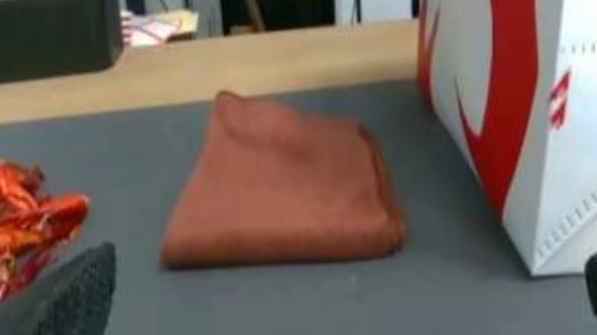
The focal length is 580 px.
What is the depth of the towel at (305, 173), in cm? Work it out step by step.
Actual span ≈ 13.8 cm
Edges: (187, 180), (385, 170)
Span in the image = √((385 - 187)² + (180 - 170)²) = 198 px
Distance from the camera = focal length × actual span / span in the image = 580 × 13.8 / 198 = 40.4 cm
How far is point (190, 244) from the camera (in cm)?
34.8
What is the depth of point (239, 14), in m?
2.768
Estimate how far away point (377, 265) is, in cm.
34.7
